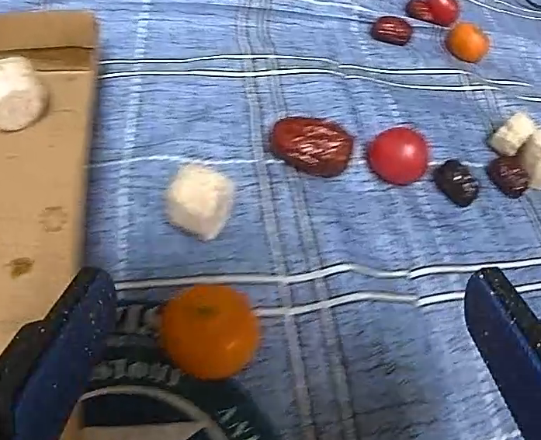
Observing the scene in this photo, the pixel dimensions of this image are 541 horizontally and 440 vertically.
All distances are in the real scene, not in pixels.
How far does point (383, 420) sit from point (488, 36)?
0.318 meters

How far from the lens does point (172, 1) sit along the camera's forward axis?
0.319m

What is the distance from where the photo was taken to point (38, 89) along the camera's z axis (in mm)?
221

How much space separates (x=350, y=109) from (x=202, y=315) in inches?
6.49

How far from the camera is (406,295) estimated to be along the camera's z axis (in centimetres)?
20.8

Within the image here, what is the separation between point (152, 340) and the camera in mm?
183

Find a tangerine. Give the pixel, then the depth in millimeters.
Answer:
[209,331], 161 millimeters

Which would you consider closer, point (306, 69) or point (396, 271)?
point (396, 271)

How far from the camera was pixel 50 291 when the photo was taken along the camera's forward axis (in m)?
0.185

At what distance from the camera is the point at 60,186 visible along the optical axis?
21.5 cm

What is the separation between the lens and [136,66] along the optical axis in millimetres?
275

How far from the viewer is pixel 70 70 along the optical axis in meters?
0.260

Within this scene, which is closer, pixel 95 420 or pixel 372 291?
pixel 95 420

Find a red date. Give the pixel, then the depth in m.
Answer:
[311,146], 0.233 m

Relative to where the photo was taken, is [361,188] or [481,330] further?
[361,188]

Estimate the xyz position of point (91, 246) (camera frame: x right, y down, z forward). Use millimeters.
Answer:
(-79, 13, 202)

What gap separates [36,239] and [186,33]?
17.6cm

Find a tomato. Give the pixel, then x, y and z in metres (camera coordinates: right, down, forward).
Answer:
[399, 156], at (0.065, -0.031, 0.234)

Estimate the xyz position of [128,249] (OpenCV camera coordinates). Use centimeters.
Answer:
(-6.2, 1.4, 20.5)

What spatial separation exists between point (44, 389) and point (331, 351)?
0.131 meters
